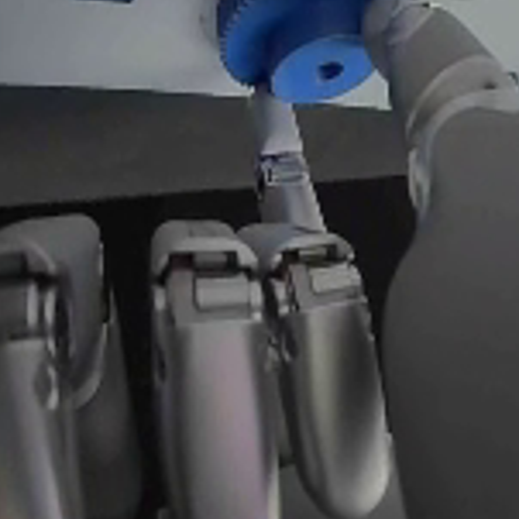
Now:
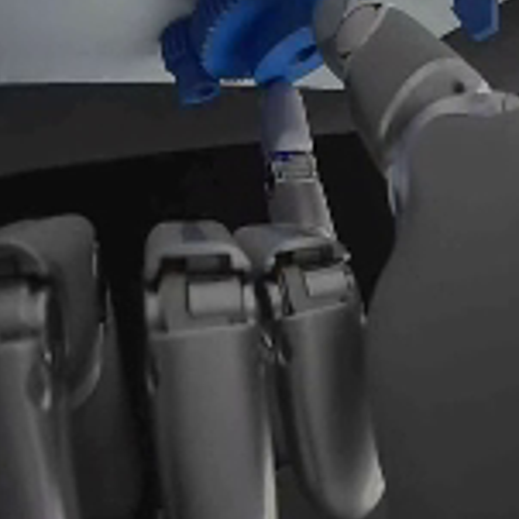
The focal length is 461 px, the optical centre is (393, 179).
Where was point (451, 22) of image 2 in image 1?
out of view
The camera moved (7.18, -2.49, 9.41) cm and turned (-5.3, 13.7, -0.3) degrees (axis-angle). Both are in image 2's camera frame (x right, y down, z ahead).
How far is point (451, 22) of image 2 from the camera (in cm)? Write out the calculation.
In image 1: out of view, so can't triangulate
Estimated depth ≈ 24.7 cm
